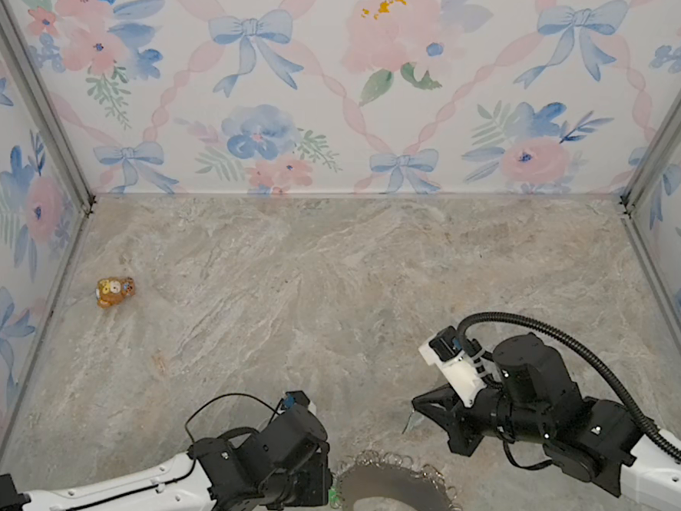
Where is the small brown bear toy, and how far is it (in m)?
(109, 291), 1.036 m
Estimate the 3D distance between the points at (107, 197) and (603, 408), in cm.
104.2
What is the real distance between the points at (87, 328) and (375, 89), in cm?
68.5
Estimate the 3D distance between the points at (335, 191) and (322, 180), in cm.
4.3
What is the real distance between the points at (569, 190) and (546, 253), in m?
0.21
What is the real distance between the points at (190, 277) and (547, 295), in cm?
68.1
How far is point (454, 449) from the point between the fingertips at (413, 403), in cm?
9.7
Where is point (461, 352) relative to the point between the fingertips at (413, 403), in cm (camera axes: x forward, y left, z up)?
-10.0, -4.2, 8.7
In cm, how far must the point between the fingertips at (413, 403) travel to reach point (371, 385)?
18.5
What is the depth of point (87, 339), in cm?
101.7
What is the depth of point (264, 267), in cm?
112.2
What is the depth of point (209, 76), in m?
1.04
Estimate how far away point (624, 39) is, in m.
0.99
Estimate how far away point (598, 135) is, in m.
1.15
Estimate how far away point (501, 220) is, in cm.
119.9
